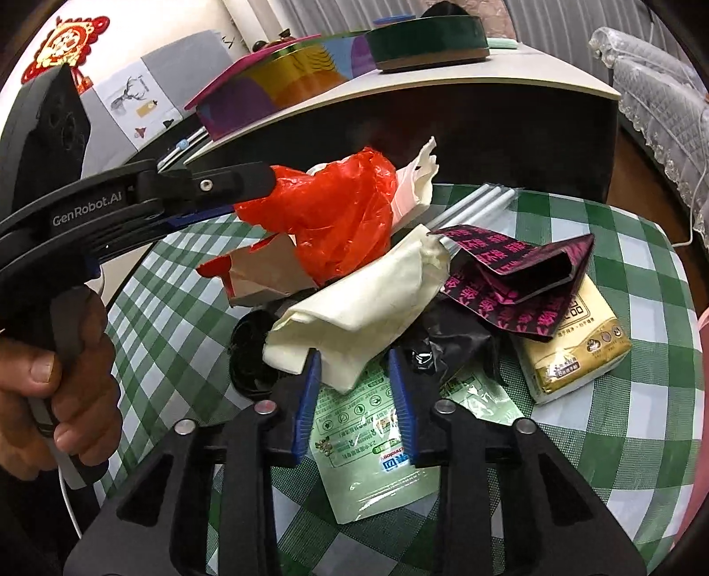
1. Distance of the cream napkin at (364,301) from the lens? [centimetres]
11.4 centimetres
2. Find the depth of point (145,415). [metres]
0.176 metres
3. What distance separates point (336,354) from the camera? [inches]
4.9 inches
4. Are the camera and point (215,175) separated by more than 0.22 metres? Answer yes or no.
no
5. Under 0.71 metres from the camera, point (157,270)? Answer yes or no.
yes
